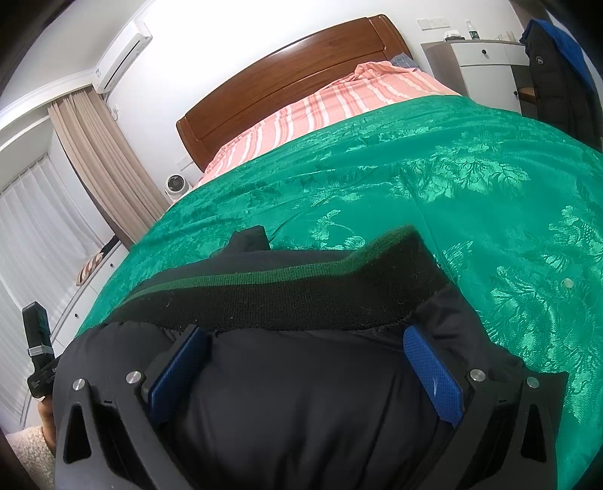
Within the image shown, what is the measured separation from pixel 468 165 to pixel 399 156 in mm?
95

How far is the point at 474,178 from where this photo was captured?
156mm

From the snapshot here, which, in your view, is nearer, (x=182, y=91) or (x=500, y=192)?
(x=500, y=192)

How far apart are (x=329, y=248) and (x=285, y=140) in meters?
0.95

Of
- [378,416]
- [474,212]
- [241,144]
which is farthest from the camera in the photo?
[241,144]

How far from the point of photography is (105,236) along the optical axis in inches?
65.69

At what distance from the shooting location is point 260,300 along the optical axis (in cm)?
11.4

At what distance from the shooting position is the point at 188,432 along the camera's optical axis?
6.3cm

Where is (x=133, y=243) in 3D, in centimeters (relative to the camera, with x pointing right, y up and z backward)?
(-155.0, 13.7, -169.6)

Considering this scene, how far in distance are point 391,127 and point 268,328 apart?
43.0 centimetres

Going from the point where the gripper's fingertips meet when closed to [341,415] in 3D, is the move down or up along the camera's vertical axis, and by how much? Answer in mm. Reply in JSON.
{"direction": "down", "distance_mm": 25}

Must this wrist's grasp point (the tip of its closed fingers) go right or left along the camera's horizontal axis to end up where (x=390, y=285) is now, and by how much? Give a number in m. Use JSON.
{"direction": "right", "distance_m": 0.040}

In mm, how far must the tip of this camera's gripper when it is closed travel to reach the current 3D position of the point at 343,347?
29

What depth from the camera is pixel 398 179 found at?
21.6 centimetres

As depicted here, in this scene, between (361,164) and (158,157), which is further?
(158,157)

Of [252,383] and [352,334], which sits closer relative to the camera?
[252,383]

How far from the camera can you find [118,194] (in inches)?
60.78

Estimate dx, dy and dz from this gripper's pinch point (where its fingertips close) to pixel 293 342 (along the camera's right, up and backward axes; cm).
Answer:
(-0.7, -0.4, 2.0)

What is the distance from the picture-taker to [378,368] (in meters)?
0.09

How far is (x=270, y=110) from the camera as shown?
4.229ft

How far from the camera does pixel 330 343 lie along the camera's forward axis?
0.358 feet

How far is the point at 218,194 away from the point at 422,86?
96.1 cm

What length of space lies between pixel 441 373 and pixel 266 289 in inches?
3.39

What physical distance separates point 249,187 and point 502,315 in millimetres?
479

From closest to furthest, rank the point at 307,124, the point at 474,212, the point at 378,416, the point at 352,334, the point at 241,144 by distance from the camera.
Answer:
the point at 378,416, the point at 352,334, the point at 474,212, the point at 307,124, the point at 241,144

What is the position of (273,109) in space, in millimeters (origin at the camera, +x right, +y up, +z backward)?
(-204, 960, -1285)

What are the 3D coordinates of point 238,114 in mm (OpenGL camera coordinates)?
(-459, 990, -1349)
